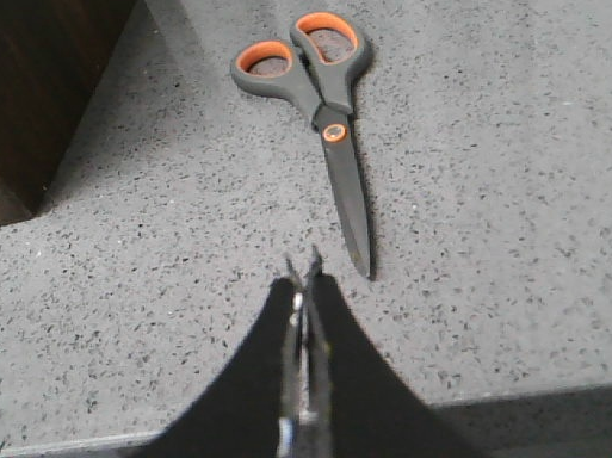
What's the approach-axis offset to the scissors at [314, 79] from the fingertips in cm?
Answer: about 22 cm
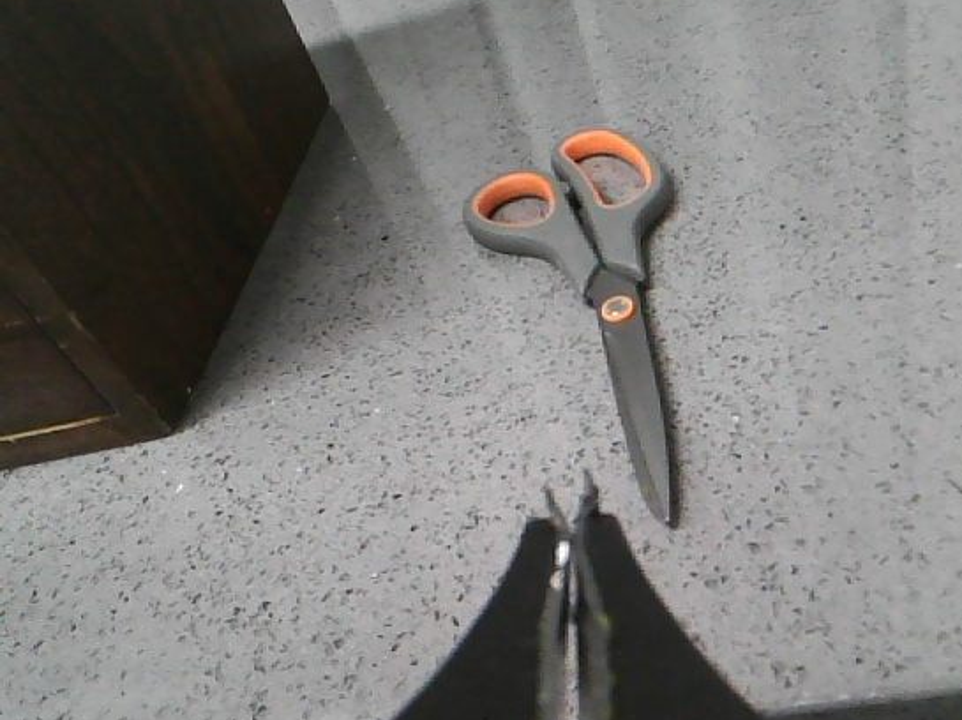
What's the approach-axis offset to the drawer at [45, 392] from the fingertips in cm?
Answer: about 16 cm
